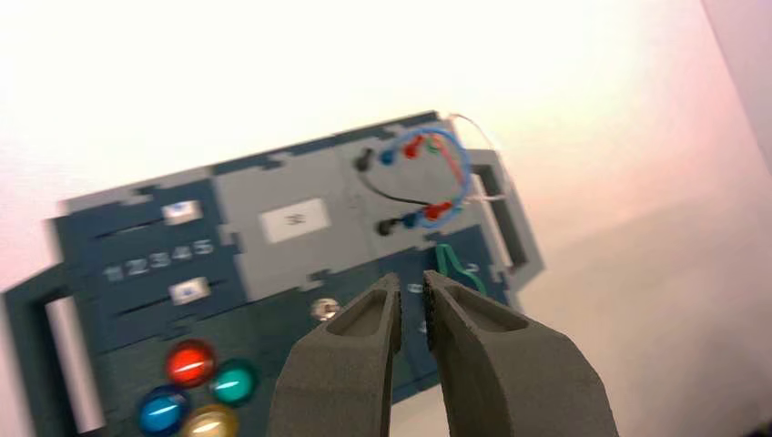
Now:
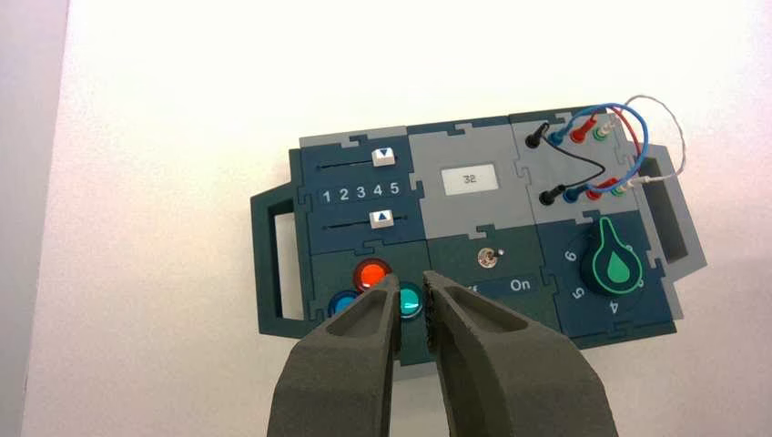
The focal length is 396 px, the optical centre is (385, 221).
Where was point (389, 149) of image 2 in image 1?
[185, 204]
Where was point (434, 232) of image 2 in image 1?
[260, 292]
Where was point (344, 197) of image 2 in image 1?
[136, 270]
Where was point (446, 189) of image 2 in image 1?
[270, 237]
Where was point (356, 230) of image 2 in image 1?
[160, 309]
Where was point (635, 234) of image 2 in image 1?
[477, 251]
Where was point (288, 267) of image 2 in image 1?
hidden
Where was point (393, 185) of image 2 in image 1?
[201, 243]
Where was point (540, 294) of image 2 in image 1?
hidden
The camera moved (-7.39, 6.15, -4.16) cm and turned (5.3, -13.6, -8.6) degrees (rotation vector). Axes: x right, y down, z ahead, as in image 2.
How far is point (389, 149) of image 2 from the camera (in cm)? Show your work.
In image 1: (185, 204)
Lens distortion: small
With the camera's turn undone = (185, 204) rotated by (-5.3, 13.6, 8.6) degrees = (294, 220)
Parallax in x = 294 - 389 = -95 px
Pixels from centre = 294 - 385 = -91 px
Depth = (focal length * move right - pixels from centre * move ahead) / parallax = (396 * (-7.39) - (-91) * (-4.16)) / (-95) = (-2926.44 - 378.56) / (-95) = -3305 / (-95) = 34.8 cm
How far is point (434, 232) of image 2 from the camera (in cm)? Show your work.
In image 1: (260, 292)
Lens distortion: small
With the camera's turn undone = (260, 292) rotated by (-5.3, 13.6, 8.6) degrees = (345, 314)
Parallax in x = 345 - 434 = -89 px
Pixels from centre = 345 - 385 = -40 px
Depth = (focal length * move right - pixels from centre * move ahead) / parallax = (396 * (-7.39) - (-40) * (-4.16)) / (-89) = (-2926.44 - 166.4) / (-89) = -3092.84 / (-89) = 34.8 cm
